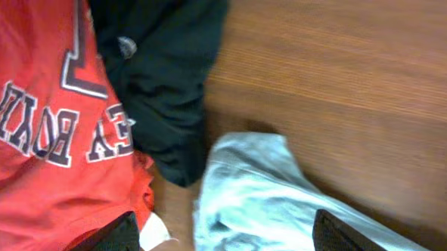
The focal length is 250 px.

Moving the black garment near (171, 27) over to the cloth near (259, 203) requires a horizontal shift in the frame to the right.
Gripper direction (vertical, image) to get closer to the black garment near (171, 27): up.
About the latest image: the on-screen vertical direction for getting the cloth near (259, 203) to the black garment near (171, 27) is up
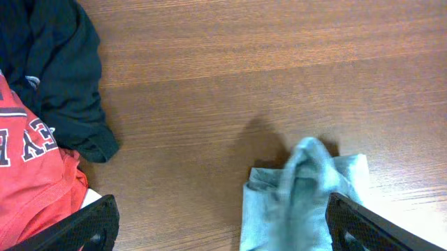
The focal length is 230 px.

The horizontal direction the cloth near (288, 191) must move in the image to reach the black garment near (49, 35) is left.
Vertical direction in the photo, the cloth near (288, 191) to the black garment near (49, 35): up.
